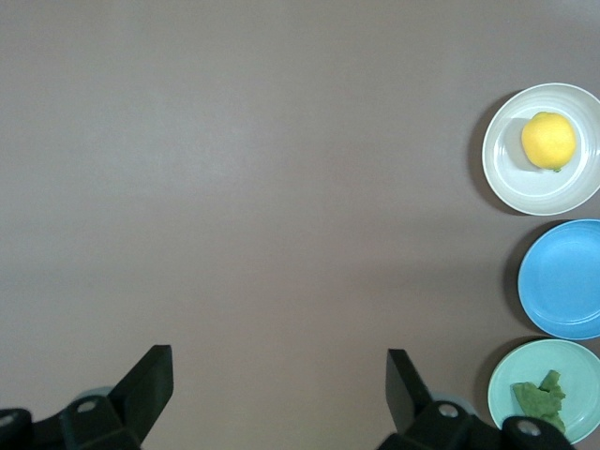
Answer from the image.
Tell me if the point at (76, 24) is beyond 40 centimeters from the camera. -> yes
What's the depth to the point at (270, 289)? -> 61.6 centimeters
From the camera's point of view, is the point at (169, 64) more than 30 centimeters away? -> yes
How far does the camera sit from the point at (250, 239)? -> 60.6 centimeters
Tell me the distance from the viewpoint to the point at (208, 285). -> 61.9 centimeters
So how far away from us is the point at (553, 287) in this picture? -> 59.2 centimeters
What's the camera's distance to the point at (317, 122)? -> 57.6 centimeters
In the actual world, the point at (553, 287) is how far from the point at (250, 239)? -> 50.5 centimeters
